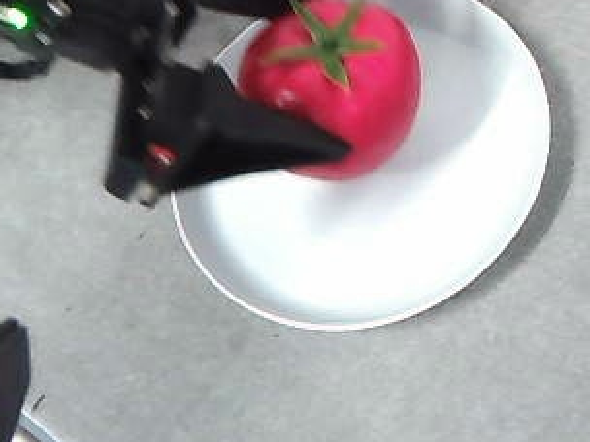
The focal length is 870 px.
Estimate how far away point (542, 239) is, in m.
0.38
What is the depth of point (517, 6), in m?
0.44
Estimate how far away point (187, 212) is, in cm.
42.8
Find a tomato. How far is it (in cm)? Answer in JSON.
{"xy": [334, 64], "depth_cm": 34.7}
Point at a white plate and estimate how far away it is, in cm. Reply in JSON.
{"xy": [363, 252], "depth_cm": 40.1}
